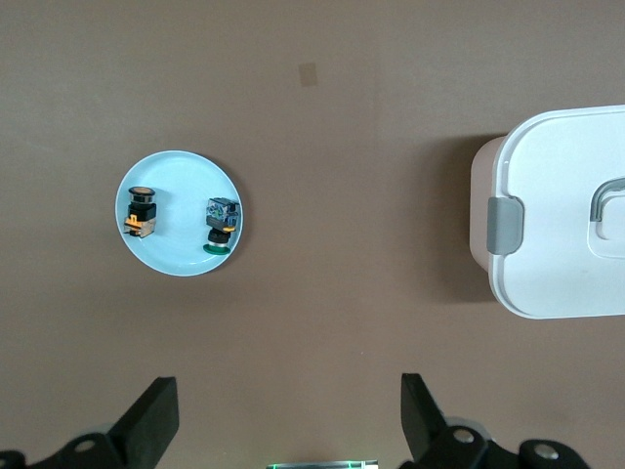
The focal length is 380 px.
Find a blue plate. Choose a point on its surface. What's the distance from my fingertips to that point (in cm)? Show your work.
Where the fingertips would meet: at (292, 381), depth ≈ 16.4 cm
Blue plate: at (186, 180), depth ≈ 55.6 cm
Ahead = object depth - fingertip depth = 55.6 - 16.4 = 39.2 cm
Right of the fingertips ≈ -18.0 cm
Down from the fingertips ≈ -14.8 cm
Straight-line distance = sqrt(ahead^2 + right^2 + down^2) = sqrt(39.2^2 + (-18.0)^2 + (-14.8)^2) = 45.6 cm
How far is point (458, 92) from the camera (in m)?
0.533
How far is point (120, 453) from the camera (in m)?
0.107
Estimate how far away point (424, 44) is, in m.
0.519
